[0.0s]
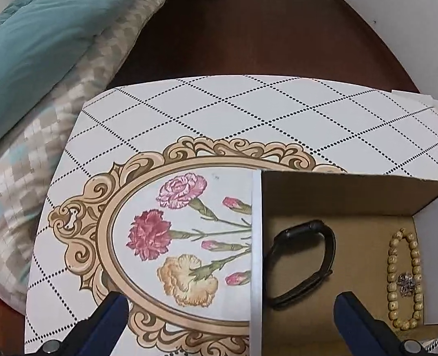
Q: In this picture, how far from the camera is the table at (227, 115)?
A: The camera is separated from the table at (227, 115) by 29.0 cm.
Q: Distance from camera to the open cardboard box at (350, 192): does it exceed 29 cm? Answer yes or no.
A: No
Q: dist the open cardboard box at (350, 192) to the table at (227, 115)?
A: The distance of the open cardboard box at (350, 192) from the table at (227, 115) is about 16.7 cm.
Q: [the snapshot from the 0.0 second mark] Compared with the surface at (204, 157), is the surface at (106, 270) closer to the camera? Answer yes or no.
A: Yes
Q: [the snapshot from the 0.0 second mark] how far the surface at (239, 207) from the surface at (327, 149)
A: The straight-line distance between the surface at (239, 207) and the surface at (327, 149) is 11.7 cm.
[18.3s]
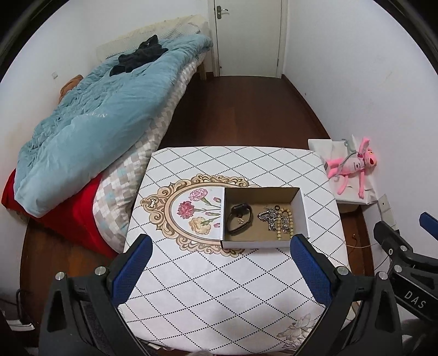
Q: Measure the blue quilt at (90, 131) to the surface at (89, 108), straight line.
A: A straight line from the blue quilt at (90, 131) to the surface at (89, 108) would be 49.7 cm long.
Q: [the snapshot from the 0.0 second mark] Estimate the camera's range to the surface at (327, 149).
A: The distance from the camera to the surface at (327, 149) comes out to 25.5 cm.
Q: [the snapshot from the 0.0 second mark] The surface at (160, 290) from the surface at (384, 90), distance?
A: Taking depth into account, the surface at (160, 290) and the surface at (384, 90) are 126.5 cm apart.
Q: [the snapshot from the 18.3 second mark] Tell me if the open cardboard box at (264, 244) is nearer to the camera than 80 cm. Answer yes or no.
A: Yes
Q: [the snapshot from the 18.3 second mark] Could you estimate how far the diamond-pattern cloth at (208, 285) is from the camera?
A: The camera is separated from the diamond-pattern cloth at (208, 285) by 31.7 cm.
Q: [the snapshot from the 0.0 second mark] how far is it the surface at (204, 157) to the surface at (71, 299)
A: The 3D distance between the surface at (204, 157) and the surface at (71, 299) comes to 20.2 cm.
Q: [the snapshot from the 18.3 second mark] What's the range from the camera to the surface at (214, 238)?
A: The estimated depth of the surface at (214, 238) from the camera is 37.6 cm.
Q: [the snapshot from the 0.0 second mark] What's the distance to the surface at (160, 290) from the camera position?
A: The image puts the surface at (160, 290) at a depth of 19.7 cm.
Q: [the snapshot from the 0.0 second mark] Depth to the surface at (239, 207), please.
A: Measured from the camera, the surface at (239, 207) is 23.0 cm away.
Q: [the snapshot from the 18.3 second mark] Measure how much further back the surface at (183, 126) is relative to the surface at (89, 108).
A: The extra depth of the surface at (183, 126) over the surface at (89, 108) is 67.6 cm.
